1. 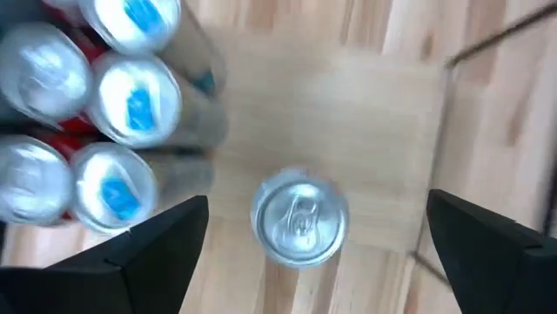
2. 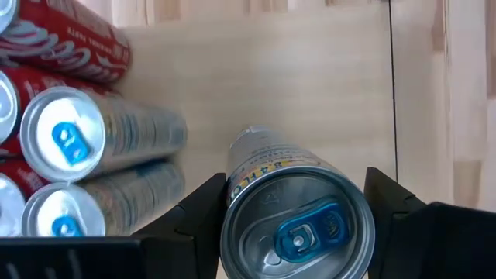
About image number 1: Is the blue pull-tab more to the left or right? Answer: Left.
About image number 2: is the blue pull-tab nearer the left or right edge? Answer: Left.
